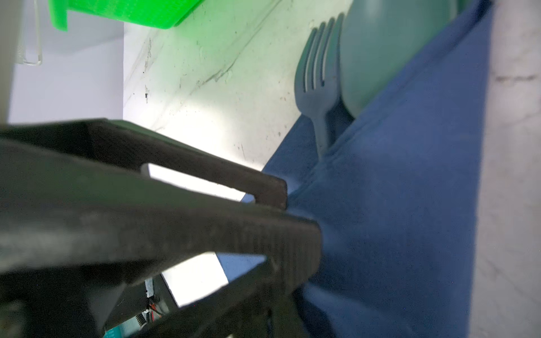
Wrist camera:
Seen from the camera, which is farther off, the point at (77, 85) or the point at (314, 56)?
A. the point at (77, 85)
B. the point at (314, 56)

A

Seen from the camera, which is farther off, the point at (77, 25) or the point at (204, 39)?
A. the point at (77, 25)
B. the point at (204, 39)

A

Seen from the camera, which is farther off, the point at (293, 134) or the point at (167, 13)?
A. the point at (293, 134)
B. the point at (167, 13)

B

